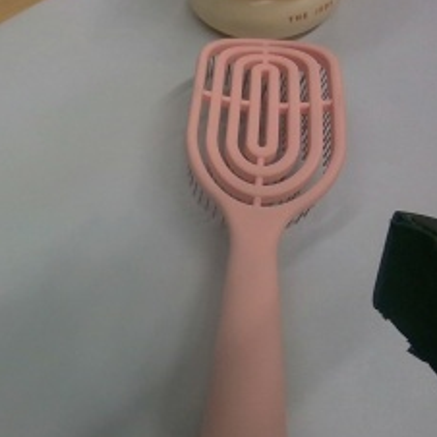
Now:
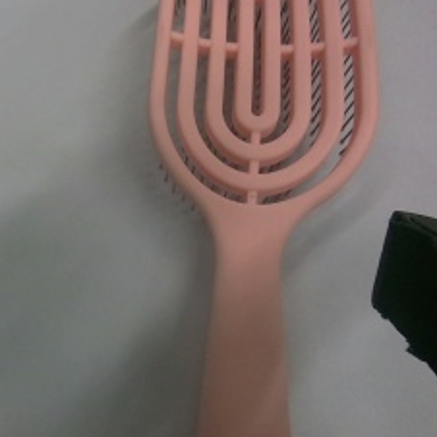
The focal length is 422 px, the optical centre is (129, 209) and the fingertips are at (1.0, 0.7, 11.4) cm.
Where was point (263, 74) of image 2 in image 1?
[267, 121]
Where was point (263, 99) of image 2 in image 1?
[266, 137]
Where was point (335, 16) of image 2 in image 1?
[317, 87]
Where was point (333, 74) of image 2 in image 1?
[316, 123]
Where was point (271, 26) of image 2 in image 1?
[273, 91]
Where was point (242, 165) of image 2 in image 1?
[250, 180]
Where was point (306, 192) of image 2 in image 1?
[297, 198]
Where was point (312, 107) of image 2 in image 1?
[302, 142]
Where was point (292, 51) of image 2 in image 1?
[287, 107]
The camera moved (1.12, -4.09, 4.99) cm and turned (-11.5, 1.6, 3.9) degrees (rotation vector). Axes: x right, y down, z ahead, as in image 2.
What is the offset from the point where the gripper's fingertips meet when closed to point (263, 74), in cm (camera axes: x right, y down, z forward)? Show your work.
In image 1: (267, 121)
Lens distortion: small
Without the rotation = (267, 121) rotated by (11.5, -1.6, -3.9) degrees = (253, 19)
Parallax in y = 19 − 74 = -55 px
Pixels from centre = 19 − 209 = -190 px
Depth = (focal length × move down − pixels from centre × move ahead) ÷ parallax = (422 × (-4.09) − (-190) × 4.99) ÷ (-55) = (-1725.98 − (-948.1)) ÷ (-55) = -777.88 ÷ (-55) = 14.1 cm
Right of the camera = (x − centre x) × depth ÷ focal length = (263 − 129) × 14.1 ÷ 422 = 4.5 cm
Down from the camera = (y − centre y) × depth ÷ focal length = (74 − 209) × 14.1 ÷ 422 = -4.5 cm
Offset = (right, down, depth) − fingertips = (4.5, -4.5, 14.1) − (1.0, 0.7, 11.4) = (3.5, -5.2, 2.7) cm
If I closed now, would that point be between the fingertips? no
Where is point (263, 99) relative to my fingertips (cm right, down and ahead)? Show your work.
In image 1: (266, 137)
Lens distortion: small
Without the rotation = (266, 137) rotated by (11.5, -1.6, -3.9) degrees = (252, 37)
Parallax in y = 37 − 99 = -62 px
Pixels from centre = 37 − 209 = -172 px
Depth = (focal length × move down − pixels from centre × move ahead) ÷ parallax = (422 × (-4.09) − (-172) × 4.99) ÷ (-62) = (-1725.98 − (-858.28)) ÷ (-62) = -867.7 ÷ (-62) = 14.0 cm
Right of the camera = (x − centre x) × depth ÷ focal length = (263 − 129) × 14.0 ÷ 422 = 4.4 cm
Down from the camera = (y − centre y) × depth ÷ focal length = (99 − 209) × 14.0 ÷ 422 = -3.6 cm
Offset = (right, down, depth) − fingertips = (4.4, -3.6, 14.0) − (1.0, 0.7, 11.4) = (3.4, -4.3, 2.6) cm
If I closed now, would that point be between the fingertips? no
